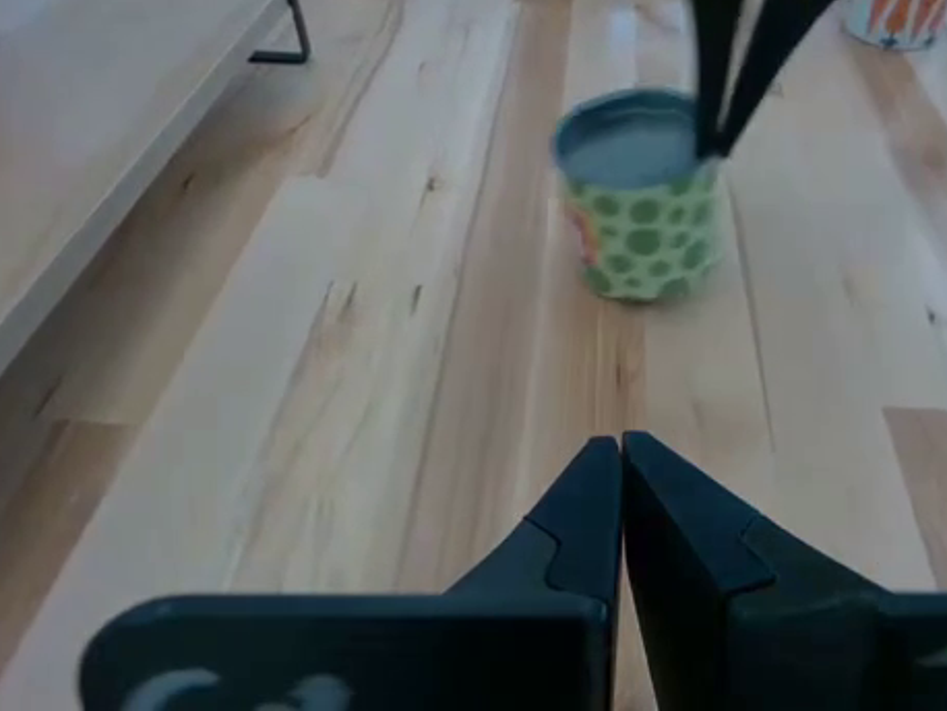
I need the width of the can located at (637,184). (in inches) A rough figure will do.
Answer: My estimate is 2 in.
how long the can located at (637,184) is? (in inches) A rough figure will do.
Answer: Around 3 in, longest side.
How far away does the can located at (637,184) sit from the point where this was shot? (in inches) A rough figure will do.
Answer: Roughly 9 in.
